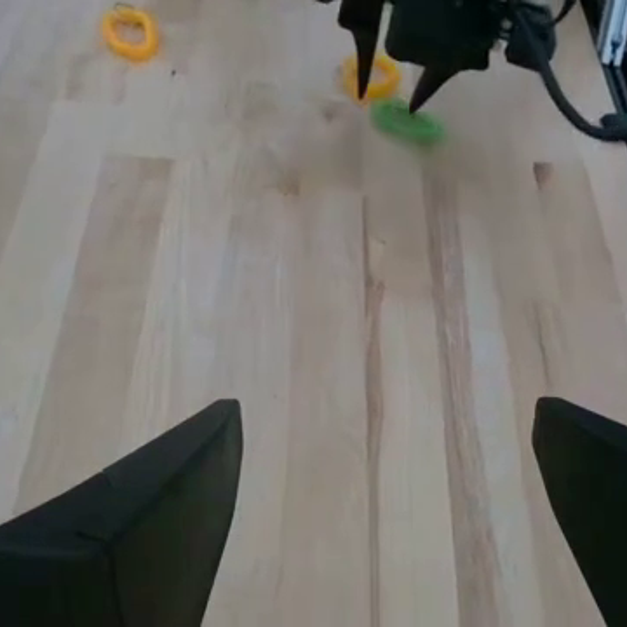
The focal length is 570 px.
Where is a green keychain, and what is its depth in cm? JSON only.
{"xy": [417, 128], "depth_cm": 45.1}
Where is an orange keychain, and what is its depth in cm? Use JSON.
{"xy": [126, 49], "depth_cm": 44.8}
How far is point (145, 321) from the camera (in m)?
0.35
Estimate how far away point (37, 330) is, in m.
0.33
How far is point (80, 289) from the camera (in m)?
0.35
